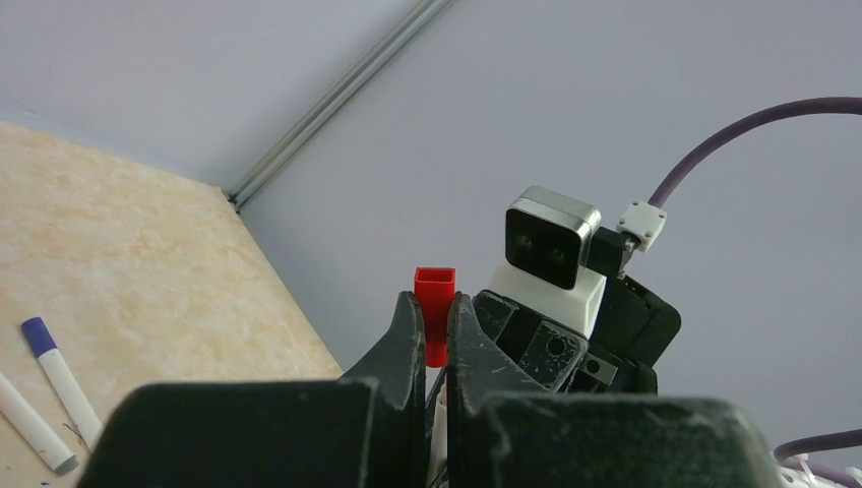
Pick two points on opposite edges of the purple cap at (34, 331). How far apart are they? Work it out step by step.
Physical size: about 2.8 cm
Endpoints: (28, 319), (45, 351)
Apparent size = sqrt((45 - 28)^2 + (351 - 319)^2) = 36 px
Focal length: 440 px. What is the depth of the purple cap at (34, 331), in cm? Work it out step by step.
Depth = focal length * physical size / apparent size = 440 * 2.8 / 36 = 34.2 cm
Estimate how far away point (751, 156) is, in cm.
60.2
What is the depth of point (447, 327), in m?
0.11
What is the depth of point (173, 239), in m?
0.56
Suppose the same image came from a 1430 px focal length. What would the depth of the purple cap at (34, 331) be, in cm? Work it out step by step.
Depth = focal length * physical size / apparent size = 1430 * 2.8 / 36 = 111.2 cm
